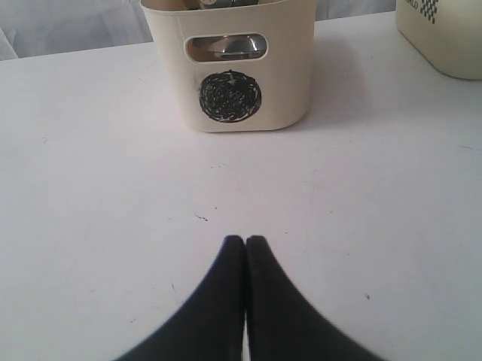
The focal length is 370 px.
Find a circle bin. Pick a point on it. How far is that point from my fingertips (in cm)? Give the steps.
Where the fingertips would meet: pixel (244, 262), depth ≈ 12.0 cm
Circle bin: pixel (236, 63), depth ≈ 36.3 cm
Ahead = object depth - fingertip depth = 36.3 - 12.0 = 24.3 cm
Right of the fingertips ≈ -0.4 cm
Down from the fingertips ≈ -13.0 cm
Total distance = √(ahead² + right² + down²) = √(24.3² + (-0.4)² + (-13.0)²) = 27.6 cm
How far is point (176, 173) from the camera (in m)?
0.386
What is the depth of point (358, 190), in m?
0.337
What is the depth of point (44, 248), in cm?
32.3
